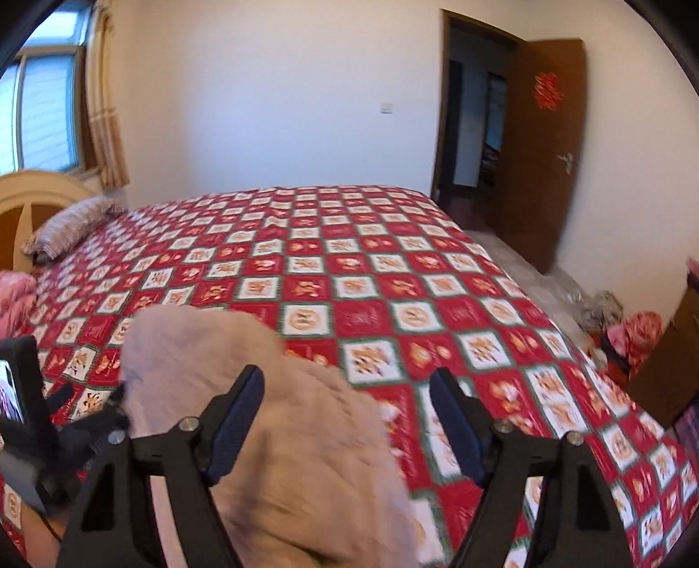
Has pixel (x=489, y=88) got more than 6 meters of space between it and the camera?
nope
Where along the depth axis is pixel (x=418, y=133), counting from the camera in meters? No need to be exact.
1.9
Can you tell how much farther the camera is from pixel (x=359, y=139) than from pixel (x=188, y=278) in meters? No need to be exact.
1.3
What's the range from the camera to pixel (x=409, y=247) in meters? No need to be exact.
0.7
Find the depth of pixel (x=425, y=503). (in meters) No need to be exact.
0.2
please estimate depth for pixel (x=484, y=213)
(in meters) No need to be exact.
3.0
